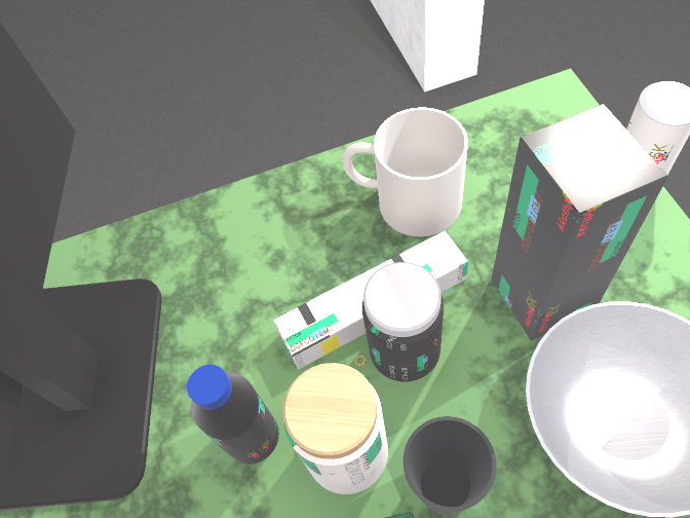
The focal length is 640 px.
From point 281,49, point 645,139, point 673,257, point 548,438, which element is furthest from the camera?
point 281,49

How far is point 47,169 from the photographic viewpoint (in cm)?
62.0

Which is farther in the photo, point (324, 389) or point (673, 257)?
point (673, 257)

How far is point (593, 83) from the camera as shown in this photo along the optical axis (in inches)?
69.44

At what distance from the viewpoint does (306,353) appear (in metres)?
0.590

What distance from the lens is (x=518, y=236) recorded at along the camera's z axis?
530 millimetres

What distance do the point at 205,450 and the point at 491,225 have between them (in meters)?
0.362

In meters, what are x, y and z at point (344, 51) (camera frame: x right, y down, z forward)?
(-0.001, -0.627, 1.927)

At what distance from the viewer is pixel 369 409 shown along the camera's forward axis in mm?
446

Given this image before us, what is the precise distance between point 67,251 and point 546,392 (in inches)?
20.59

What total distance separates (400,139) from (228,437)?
0.346m

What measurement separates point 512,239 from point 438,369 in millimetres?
142

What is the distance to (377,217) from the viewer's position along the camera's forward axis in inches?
27.16

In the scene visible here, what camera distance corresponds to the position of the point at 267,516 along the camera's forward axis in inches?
21.48

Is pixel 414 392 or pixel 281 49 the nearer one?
pixel 414 392

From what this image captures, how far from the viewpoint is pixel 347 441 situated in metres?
0.437

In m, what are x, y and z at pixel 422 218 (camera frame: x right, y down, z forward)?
(0.079, -0.041, 0.642)
